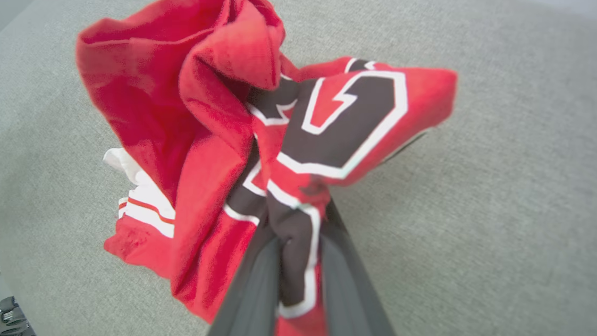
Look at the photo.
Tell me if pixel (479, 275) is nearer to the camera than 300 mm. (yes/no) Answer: yes
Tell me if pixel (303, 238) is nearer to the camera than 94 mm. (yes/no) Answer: yes
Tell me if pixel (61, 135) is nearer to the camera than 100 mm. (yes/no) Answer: no
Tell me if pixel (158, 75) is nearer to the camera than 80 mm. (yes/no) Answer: no
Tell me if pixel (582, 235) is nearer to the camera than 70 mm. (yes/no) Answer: no
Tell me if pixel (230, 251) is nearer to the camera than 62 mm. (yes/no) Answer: no
